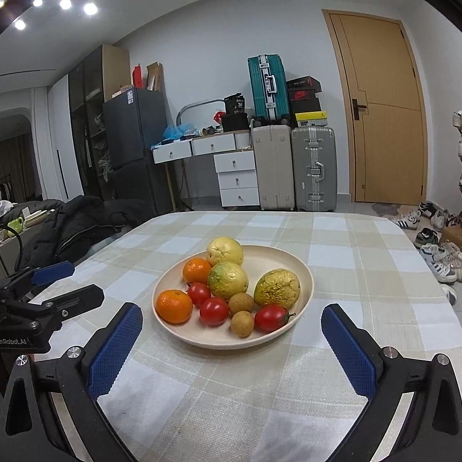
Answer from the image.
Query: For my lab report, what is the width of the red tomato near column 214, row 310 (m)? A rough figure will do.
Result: 0.03
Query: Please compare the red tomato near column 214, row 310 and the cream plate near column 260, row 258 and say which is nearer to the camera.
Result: red tomato
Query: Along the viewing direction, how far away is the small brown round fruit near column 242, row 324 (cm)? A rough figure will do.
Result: 20
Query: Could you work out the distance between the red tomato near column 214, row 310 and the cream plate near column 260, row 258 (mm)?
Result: 137
